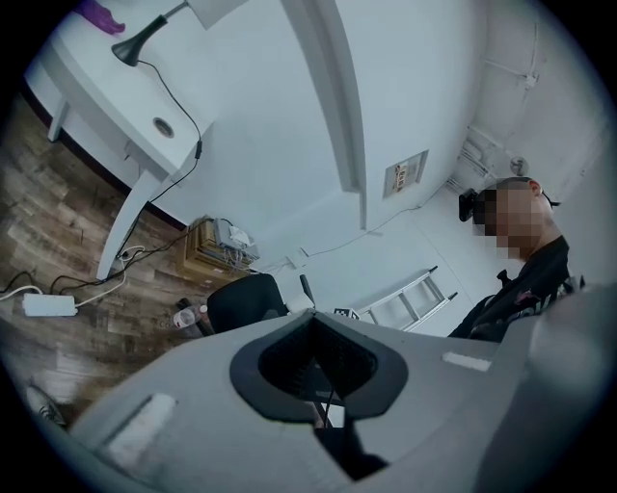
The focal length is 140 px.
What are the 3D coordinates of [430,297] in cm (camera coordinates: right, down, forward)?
(132.1, 60.2, 128.4)

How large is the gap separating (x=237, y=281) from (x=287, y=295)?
1263mm

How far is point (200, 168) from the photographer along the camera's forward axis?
66.3 centimetres

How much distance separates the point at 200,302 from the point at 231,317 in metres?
0.608

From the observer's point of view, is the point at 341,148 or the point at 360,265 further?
the point at 360,265

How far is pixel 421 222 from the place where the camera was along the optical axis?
1660 mm

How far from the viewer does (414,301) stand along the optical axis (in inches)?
51.81

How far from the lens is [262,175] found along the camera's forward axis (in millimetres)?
876

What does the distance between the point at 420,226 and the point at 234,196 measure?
2098 millimetres

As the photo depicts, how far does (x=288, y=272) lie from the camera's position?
182.6 cm

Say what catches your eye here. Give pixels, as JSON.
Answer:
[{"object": "desk", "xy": [145, 120]}]

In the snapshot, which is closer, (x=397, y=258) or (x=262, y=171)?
(x=262, y=171)

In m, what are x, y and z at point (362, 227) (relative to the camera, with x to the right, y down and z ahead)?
(0.667, -0.188, 1.781)

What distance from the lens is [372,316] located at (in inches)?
48.70

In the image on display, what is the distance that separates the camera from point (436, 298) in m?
1.246

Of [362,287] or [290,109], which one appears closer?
[290,109]

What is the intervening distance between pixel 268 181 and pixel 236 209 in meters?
0.314

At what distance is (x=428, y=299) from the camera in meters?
1.281
